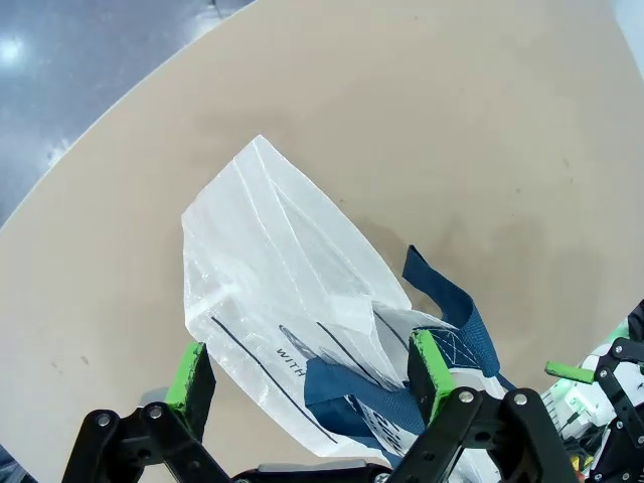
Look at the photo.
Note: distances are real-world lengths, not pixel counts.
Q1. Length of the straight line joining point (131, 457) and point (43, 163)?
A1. About 1528 mm

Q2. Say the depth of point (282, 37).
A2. About 303 mm

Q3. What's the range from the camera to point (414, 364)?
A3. About 137 mm

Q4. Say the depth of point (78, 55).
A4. About 1036 mm

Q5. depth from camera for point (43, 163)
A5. About 1128 mm

